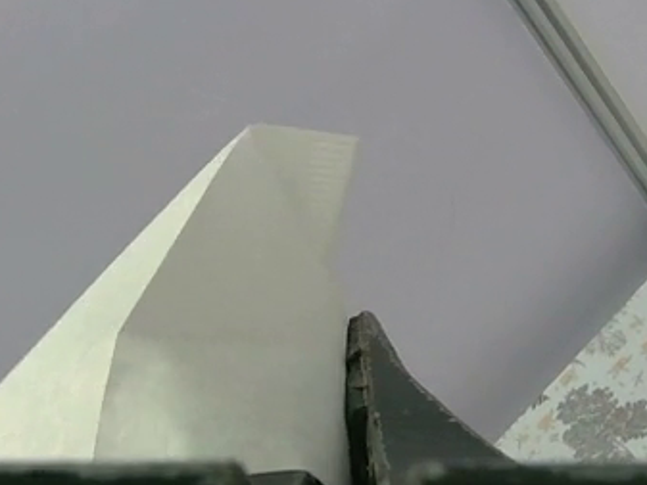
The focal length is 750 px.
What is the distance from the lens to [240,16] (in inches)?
28.40

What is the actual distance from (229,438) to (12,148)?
65.3cm

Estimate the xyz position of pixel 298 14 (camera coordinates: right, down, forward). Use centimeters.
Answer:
(-2.4, -22.4, 73.8)

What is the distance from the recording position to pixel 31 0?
664 millimetres

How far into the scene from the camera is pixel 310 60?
2.454 feet

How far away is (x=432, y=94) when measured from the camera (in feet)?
2.600

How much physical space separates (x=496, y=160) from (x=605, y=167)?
5.81 inches

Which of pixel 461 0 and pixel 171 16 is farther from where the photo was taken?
pixel 461 0

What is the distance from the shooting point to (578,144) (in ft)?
2.806

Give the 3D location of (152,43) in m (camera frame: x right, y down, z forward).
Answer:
(-0.157, -0.184, 0.700)

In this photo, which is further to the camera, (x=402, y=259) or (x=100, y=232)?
(x=402, y=259)

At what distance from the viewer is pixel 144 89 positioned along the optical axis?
0.703 m

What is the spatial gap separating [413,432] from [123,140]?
656 mm

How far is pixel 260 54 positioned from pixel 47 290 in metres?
0.299

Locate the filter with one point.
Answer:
(225,326)

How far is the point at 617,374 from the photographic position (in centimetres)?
74.5

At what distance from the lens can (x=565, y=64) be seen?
819 mm

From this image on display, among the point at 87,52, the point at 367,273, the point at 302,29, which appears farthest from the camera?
the point at 367,273
